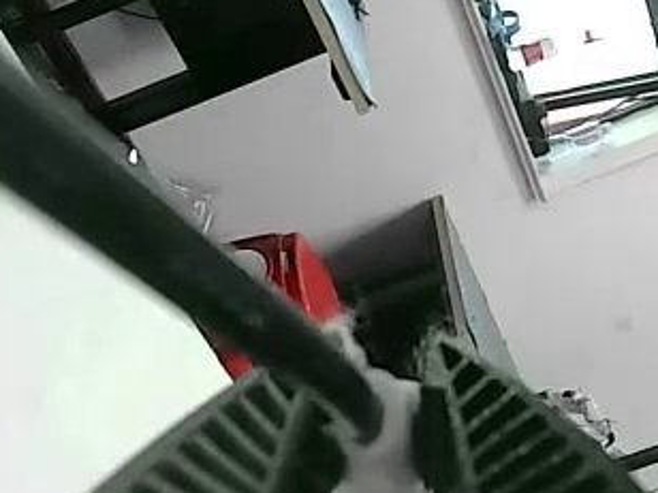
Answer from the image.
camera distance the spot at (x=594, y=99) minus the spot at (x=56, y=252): 181 centimetres
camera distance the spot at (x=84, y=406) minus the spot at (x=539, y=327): -206 centimetres
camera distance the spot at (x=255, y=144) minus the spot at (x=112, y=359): 176 centimetres
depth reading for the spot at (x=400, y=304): 225 centimetres
